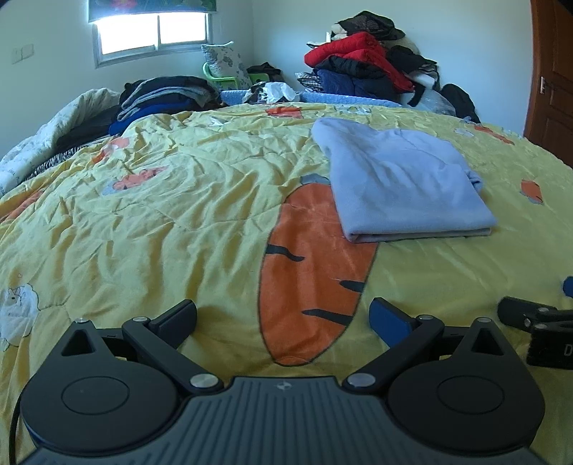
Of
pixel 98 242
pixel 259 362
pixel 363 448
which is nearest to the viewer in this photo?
pixel 363 448

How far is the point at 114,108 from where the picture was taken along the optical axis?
711mm

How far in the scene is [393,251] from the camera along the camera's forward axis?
18.5 centimetres

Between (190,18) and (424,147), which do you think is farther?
(190,18)

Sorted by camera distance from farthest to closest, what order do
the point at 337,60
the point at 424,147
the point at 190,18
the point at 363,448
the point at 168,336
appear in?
the point at 190,18, the point at 337,60, the point at 424,147, the point at 168,336, the point at 363,448

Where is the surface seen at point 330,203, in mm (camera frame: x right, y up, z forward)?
(43, 31, 241)

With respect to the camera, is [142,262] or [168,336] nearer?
[168,336]

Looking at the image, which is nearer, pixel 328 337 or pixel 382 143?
pixel 328 337

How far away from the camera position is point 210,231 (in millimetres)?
207

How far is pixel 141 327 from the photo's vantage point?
3.33 inches

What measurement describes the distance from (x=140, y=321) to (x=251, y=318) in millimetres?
67

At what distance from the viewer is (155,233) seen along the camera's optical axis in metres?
0.207

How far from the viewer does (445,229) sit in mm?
189

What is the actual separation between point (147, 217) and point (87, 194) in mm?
137

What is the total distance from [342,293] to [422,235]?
90 mm

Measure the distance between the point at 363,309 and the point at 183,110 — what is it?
653 millimetres

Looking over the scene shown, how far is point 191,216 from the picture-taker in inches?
8.94

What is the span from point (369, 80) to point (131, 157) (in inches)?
55.55

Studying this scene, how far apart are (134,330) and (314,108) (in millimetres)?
644

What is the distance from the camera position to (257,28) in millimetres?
2146

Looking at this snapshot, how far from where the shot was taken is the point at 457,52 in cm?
130.5

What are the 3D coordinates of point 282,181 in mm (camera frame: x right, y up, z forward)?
(-2, 58, 277)

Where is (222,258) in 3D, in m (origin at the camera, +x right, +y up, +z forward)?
(-0.043, -0.014, 0.182)
